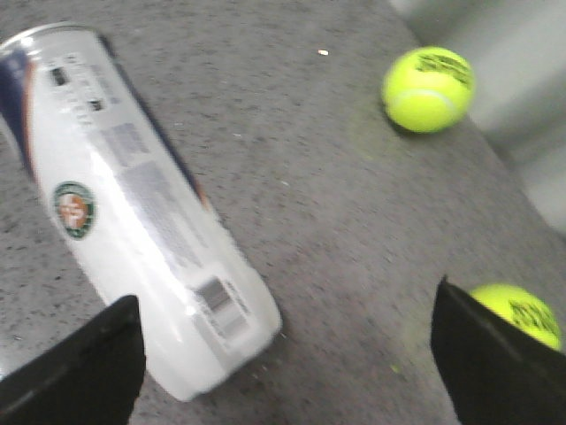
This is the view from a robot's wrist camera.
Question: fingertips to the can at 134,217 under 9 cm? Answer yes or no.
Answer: No.

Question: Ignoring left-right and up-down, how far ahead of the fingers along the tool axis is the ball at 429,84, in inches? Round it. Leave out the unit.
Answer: 9

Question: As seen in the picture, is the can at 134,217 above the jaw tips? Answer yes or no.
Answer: Yes.

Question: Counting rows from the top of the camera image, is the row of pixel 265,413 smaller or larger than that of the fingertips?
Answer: Larger.

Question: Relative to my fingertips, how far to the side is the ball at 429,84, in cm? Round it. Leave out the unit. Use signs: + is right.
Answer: 11

